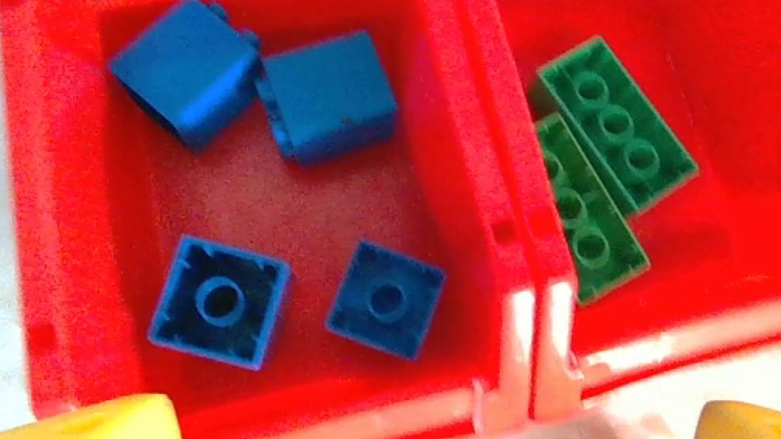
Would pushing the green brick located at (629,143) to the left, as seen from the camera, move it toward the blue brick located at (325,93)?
yes
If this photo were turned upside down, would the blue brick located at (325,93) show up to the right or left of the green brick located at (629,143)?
right
